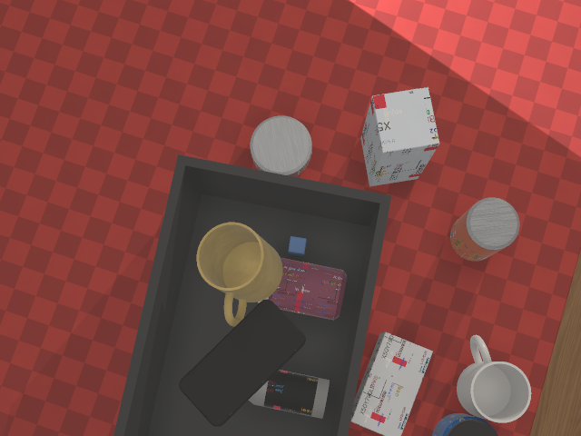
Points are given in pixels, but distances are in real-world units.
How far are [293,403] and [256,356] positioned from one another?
106 mm

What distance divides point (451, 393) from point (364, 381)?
0.129m

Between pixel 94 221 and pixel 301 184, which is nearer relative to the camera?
pixel 301 184

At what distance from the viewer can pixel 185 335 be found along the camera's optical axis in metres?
1.129

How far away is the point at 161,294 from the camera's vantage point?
1.004 meters

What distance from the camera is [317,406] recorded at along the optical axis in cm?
106.4

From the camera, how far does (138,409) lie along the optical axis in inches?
39.44

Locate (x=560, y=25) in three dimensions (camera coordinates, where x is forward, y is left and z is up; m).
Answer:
(1.203, -0.389, 0.277)

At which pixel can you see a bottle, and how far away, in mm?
(293, 393), 1065 mm

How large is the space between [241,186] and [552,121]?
0.459 metres

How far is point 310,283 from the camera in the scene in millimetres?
1072

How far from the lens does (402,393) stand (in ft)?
3.418

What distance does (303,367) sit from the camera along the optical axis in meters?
1.120

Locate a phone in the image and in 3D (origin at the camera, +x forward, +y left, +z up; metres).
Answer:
(241,362), at (1.002, 0.058, -0.174)

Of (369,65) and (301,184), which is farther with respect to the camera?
(369,65)

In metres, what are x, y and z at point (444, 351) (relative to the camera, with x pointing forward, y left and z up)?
(1.125, -0.207, -0.181)

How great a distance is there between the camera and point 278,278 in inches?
41.56

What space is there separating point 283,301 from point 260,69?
34.3 cm

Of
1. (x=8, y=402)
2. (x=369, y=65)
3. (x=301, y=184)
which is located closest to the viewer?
(x=301, y=184)
